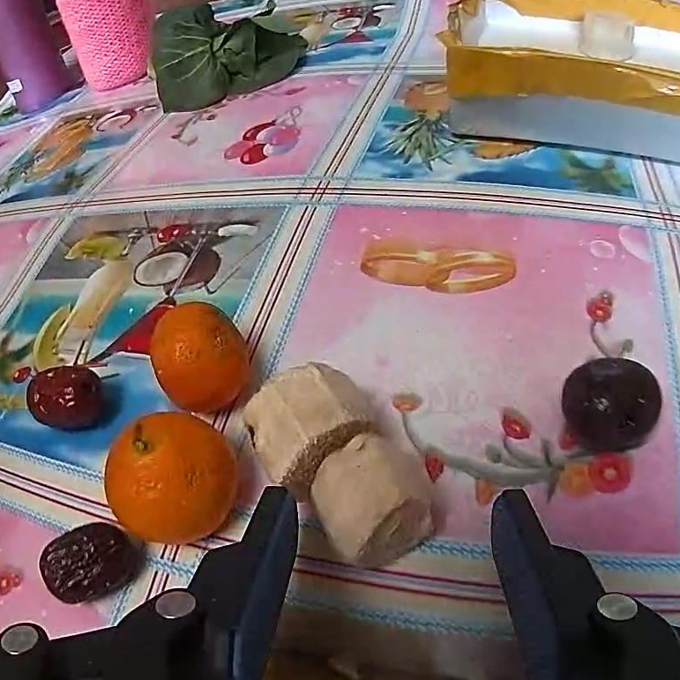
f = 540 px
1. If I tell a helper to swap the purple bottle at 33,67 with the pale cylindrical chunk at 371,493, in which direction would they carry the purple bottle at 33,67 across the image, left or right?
right
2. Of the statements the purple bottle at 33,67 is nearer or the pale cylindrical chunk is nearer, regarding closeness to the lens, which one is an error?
the purple bottle is nearer
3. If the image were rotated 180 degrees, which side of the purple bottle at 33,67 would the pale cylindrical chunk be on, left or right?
left
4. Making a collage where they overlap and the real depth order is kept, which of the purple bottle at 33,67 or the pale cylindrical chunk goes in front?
the pale cylindrical chunk
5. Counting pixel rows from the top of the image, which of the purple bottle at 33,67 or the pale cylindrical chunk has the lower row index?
the purple bottle
